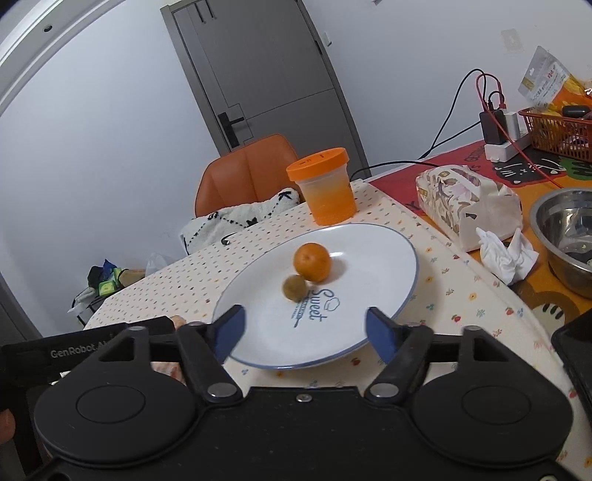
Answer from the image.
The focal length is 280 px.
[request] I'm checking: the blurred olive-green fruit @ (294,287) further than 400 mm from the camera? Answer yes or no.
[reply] no
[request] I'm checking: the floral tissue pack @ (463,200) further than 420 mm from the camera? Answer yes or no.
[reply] no
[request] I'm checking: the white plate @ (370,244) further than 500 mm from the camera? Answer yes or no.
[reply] no
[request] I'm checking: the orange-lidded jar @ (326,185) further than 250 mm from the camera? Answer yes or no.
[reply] yes
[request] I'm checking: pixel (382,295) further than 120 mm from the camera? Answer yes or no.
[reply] yes
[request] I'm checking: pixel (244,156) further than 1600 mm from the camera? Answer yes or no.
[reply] no
